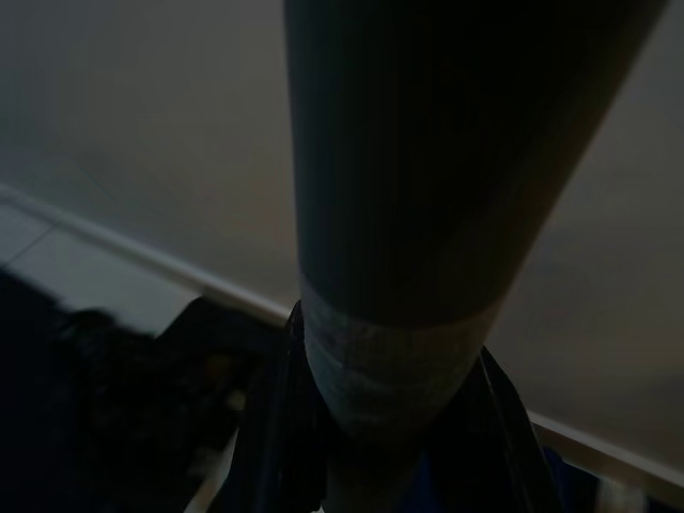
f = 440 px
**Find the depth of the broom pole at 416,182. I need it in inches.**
2 inches

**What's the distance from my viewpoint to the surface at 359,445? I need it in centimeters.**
7 centimeters

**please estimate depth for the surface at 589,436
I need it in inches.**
25 inches

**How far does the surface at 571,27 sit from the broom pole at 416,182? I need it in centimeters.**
2 centimeters

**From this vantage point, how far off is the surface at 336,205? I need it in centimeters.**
5 centimeters

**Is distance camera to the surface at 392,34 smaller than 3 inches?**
yes

